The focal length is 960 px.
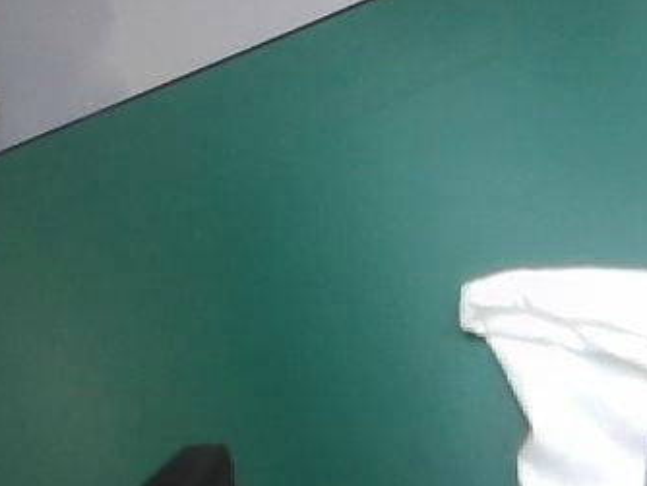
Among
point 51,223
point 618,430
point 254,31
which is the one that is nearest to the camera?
point 618,430

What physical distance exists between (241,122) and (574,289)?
16.6 centimetres

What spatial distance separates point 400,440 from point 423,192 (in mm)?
101

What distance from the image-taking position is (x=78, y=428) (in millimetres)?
391

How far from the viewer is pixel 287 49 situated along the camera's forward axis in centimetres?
43.6

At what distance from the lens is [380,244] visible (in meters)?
0.385

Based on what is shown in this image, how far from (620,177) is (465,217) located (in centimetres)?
6.3

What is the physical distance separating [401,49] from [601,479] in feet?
0.662

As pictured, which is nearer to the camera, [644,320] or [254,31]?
[644,320]

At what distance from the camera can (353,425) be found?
0.359m

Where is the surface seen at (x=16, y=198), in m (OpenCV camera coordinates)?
(-0.134, -0.020, 0.444)

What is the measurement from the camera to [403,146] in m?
0.399

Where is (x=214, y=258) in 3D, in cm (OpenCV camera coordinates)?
(-4.5, 0.6, 40.4)

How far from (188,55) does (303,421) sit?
4.083 feet

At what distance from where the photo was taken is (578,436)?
331 millimetres

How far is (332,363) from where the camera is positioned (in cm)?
37.1

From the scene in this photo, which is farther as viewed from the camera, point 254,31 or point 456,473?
point 254,31

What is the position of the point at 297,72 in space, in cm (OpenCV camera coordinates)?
(-1.1, -7.6, 42.9)

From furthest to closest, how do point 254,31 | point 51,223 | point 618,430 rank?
1. point 254,31
2. point 51,223
3. point 618,430

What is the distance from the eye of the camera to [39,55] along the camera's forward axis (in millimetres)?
1625

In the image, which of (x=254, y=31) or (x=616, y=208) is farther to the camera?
(x=254, y=31)

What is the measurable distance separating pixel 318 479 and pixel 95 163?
178 mm

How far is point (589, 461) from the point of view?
32.7cm
